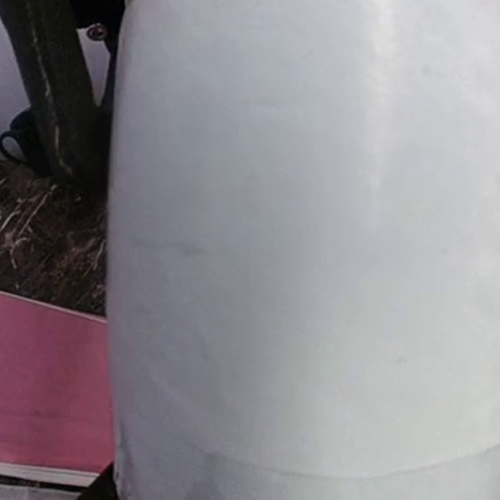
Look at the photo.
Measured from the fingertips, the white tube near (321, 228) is 2.8 in away.
